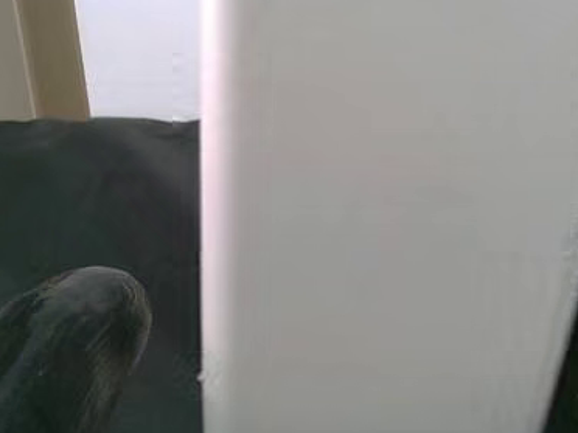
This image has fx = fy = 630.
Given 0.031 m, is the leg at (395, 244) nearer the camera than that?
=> No
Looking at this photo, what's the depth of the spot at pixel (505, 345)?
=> 0.069 m
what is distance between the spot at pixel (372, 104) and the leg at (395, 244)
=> 0.015 m
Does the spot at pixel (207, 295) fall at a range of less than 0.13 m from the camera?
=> Yes
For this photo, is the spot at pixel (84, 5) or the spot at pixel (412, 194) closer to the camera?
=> The spot at pixel (412, 194)
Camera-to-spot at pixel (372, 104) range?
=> 0.061 m
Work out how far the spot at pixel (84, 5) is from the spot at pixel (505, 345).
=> 0.601 m
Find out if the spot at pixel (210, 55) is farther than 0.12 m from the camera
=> No
